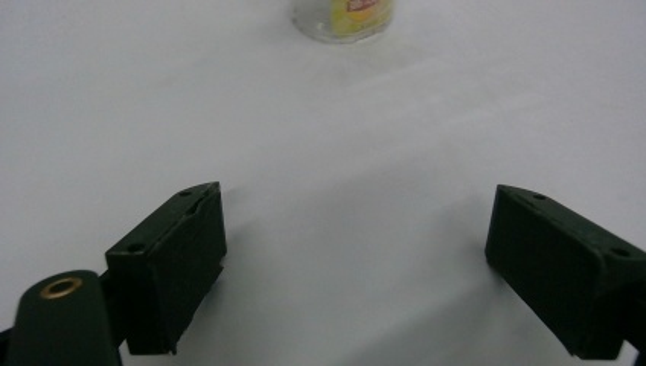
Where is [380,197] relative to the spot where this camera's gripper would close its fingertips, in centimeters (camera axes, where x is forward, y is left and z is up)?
(0.1, -1.0, 0.3)

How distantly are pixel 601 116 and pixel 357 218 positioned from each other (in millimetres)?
107

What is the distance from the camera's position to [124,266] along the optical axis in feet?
0.20

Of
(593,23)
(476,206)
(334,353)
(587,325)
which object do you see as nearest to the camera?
(587,325)

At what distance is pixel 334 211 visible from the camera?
0.11 metres

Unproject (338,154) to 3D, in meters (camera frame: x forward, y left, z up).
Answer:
(0.123, -0.006, 0.011)

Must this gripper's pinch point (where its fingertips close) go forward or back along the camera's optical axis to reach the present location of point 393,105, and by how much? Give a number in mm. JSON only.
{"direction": "forward", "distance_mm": 20}

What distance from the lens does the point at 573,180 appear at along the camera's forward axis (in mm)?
116

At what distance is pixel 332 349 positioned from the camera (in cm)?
9.2

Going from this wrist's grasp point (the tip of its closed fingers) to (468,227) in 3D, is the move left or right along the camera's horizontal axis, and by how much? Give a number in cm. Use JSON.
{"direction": "right", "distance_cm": 3.8}

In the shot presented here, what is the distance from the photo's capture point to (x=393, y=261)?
0.340 feet

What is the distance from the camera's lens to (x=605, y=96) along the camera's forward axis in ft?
0.44

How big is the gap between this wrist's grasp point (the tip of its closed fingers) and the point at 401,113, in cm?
4.5

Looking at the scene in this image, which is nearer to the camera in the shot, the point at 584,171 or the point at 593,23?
the point at 584,171

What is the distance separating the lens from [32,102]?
0.448ft

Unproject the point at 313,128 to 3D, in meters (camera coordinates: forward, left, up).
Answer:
(0.128, 0.004, 0.021)

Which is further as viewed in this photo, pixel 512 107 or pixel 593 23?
pixel 593 23

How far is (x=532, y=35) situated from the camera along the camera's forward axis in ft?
0.50

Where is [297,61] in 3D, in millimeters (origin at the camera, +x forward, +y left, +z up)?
(146, 11, 54)

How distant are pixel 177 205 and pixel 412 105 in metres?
0.10

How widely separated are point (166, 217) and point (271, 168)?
5.2cm

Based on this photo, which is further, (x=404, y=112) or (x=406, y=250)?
(x=404, y=112)

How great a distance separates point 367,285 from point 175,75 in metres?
0.12

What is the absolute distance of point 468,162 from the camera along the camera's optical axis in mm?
120

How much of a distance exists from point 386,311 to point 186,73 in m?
0.12

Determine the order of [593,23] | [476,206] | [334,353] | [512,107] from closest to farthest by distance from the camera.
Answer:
1. [334,353]
2. [476,206]
3. [512,107]
4. [593,23]

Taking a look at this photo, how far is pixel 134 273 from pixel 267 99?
0.09 metres
